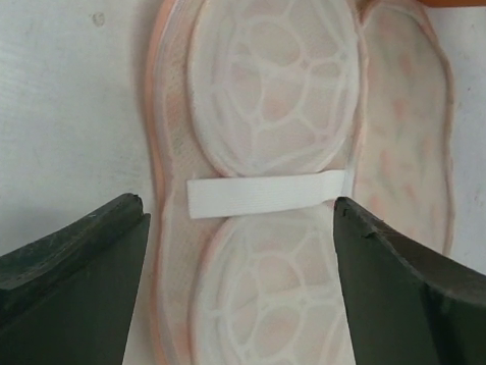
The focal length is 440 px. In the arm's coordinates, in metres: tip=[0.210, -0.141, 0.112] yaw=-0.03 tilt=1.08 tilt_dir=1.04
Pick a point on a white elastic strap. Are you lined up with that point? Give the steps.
White elastic strap: pixel (223, 197)
Where the gripper would land, going straight down: (105, 186)
Error right in the image ~ 0.066 m
Error up in the image ~ -0.008 m
Image right, in the arm's axes = (cos(yaw), sin(yaw)) = (cos(-0.03), sin(-0.03)) = (1.000, -0.030)
Image up, in the arm's axes = (-sin(yaw), cos(yaw)) = (0.030, 1.000)
Move = error right * image right + error up * image up = 0.066 * (1.000, -0.030) + (-0.008) * (0.030, 1.000) = (0.066, -0.010) m
Target = tip + move = (0.210, -0.141) + (0.066, -0.010) = (0.276, -0.151) m
Distance to move = sqrt(0.066**2 + (-0.010)**2) = 0.067 m
Lined up (within 0.02 m)? 0.067 >= 0.02, so no
